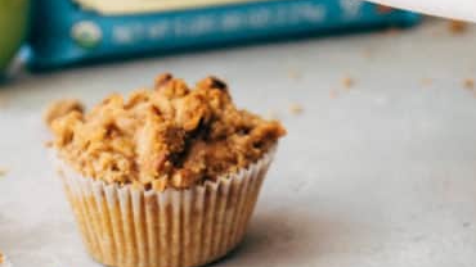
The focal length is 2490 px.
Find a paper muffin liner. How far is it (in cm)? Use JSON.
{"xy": [164, 217], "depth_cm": 76.3}
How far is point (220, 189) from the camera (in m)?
0.766
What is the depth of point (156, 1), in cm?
96.9
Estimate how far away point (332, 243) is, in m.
0.794
